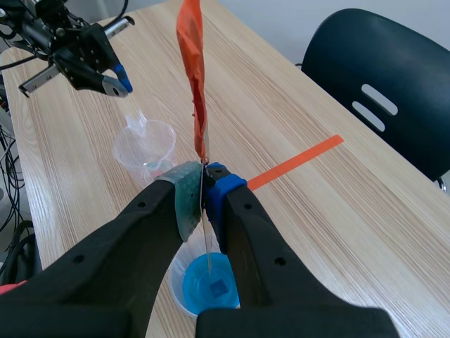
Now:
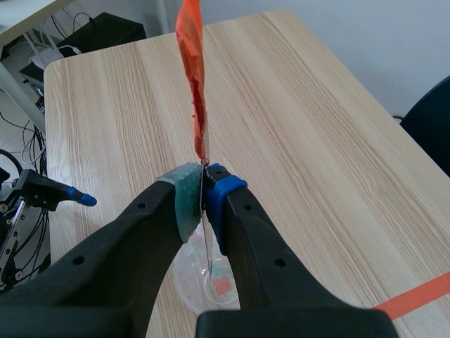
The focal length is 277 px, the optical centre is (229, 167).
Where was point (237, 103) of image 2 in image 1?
[165, 61]
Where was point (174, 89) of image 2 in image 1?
hidden
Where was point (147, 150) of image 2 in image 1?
[95, 101]
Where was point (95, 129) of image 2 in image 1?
[51, 93]
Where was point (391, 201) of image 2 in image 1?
[281, 108]
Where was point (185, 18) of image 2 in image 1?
moved
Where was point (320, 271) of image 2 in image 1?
[229, 156]
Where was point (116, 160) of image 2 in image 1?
[70, 111]
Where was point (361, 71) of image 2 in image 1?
[280, 41]
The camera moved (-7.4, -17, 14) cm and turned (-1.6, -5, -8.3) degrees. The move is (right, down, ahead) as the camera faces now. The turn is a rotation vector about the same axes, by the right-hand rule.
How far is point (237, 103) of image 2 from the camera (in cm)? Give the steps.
Same point in image 1: (165, 61)
Lens distortion: small
With the camera's turn undone = (165, 61) rotated by (1.6, 5, 8.3) degrees = (206, 47)
Shift in y = 47 - 103 = -56 px
Pixels from centre = 47 - 167 = -120 px
Depth = (focal length · move down - pixels from centre · move ahead) / shift = (277 · (-17) - (-120) · 14) / (-56) = (-4709 - (-1680)) / (-56) = -3029 / (-56) = 54.1 cm
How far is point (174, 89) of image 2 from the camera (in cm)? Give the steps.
Same point in image 1: hidden, so can't triangulate
Estimated depth ≈ 55.9 cm
